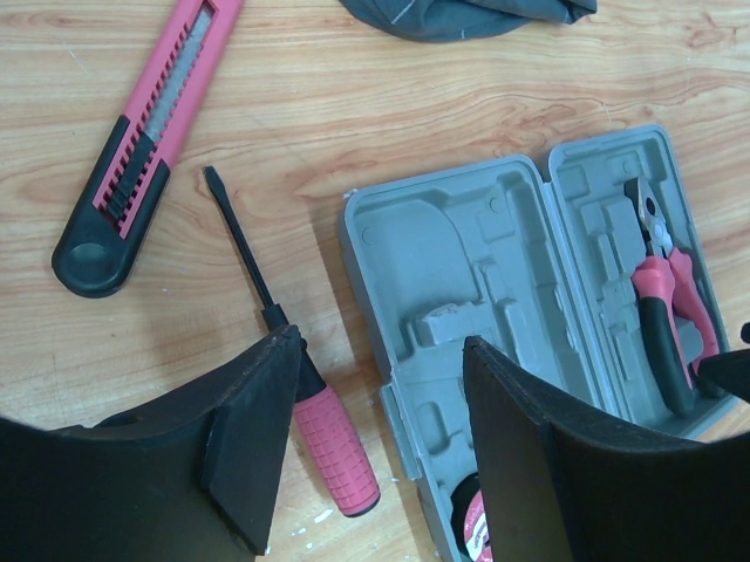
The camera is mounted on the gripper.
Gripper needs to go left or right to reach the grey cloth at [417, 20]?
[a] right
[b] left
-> a
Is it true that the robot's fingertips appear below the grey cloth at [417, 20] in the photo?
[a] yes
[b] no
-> a
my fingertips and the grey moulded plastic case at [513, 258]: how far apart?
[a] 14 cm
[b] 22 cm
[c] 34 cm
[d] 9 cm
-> a
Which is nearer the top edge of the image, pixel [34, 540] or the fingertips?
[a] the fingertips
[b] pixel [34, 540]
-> a
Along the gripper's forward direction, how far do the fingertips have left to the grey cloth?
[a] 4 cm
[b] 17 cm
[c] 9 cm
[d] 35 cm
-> b
